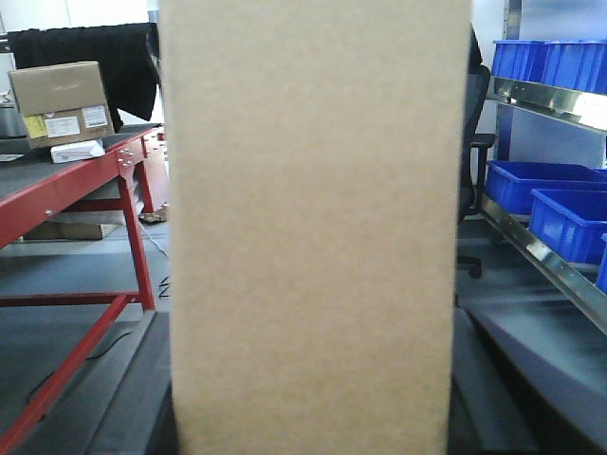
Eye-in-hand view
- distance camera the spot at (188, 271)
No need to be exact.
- 76 mm
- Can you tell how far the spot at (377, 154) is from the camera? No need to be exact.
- 74 mm
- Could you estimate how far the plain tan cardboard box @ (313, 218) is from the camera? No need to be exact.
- 75 mm
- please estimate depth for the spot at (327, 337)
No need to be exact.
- 78 mm
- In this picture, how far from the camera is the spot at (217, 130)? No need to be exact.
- 74 mm
